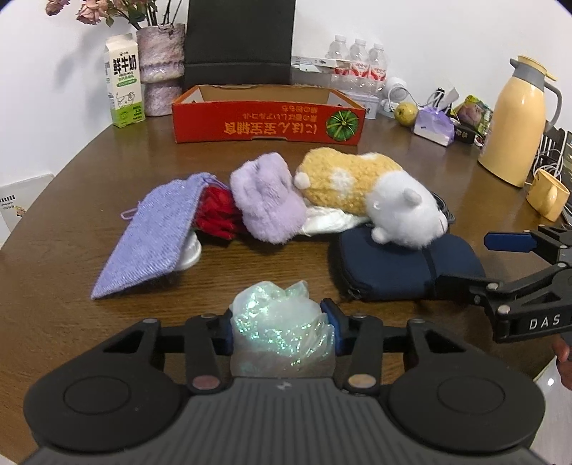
Which has the larger depth value, the point at (265, 97) or the iridescent crinkled bag at pixel (282, 322)?
=> The point at (265, 97).
How far are the iridescent crinkled bag at pixel (282, 322) and the point at (225, 82) from each other? Round it.
=> 61 centimetres.
How far are the point at (124, 368) and the point at (265, 97) from each other? Round it.
=> 63 centimetres.
Depth-wise, how much farther is the point at (209, 74) than the point at (162, 428)? Round it.
=> 48 centimetres.
does the camera sit more than 30 centimetres from the point at (225, 82)
(Y/N)
=> Y.
Tell me if the point at (155, 274) is farther away than the point at (124, 210). (Y/N)
=> N.
Please estimate how far the point at (155, 274) lies from the point at (162, 428). Round it.
=> 12 centimetres.
